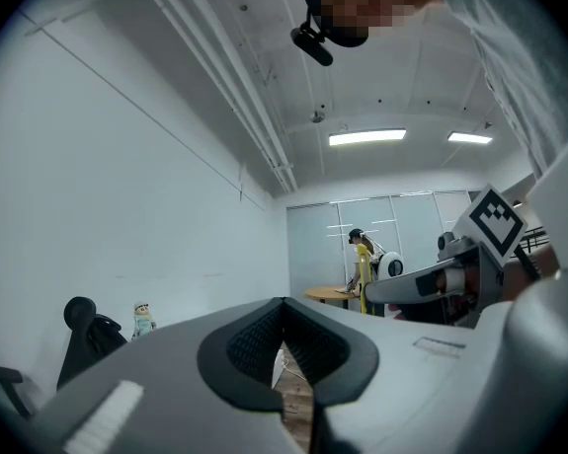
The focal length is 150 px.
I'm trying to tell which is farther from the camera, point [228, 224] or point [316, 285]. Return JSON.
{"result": "point [316, 285]"}

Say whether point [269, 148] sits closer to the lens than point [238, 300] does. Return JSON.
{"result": false}

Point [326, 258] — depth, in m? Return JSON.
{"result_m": 2.8}

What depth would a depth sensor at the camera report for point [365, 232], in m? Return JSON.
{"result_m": 2.7}

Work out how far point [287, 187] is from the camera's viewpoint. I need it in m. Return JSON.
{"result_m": 3.1}

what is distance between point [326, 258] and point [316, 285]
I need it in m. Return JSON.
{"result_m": 0.6}

